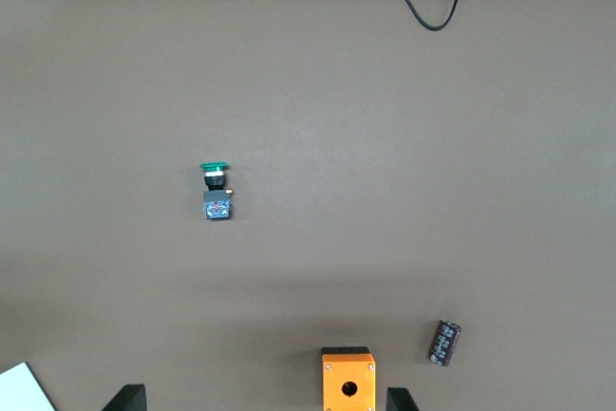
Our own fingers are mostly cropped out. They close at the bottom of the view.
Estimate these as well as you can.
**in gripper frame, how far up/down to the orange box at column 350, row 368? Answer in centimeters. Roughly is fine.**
The gripper should go 15 cm down.

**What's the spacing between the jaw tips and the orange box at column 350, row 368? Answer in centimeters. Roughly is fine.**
43 cm away.

